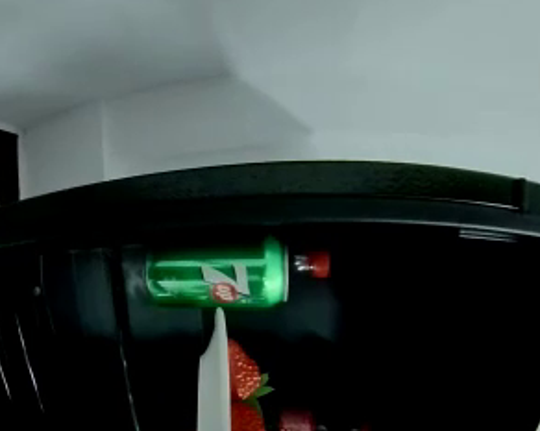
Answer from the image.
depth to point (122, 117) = 0.633 metres
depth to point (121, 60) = 0.506 metres
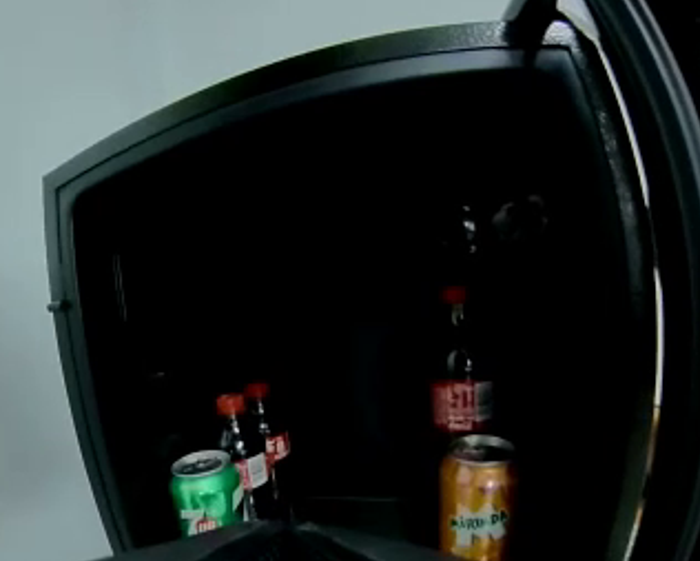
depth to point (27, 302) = 0.409 metres
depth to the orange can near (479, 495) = 0.202 metres
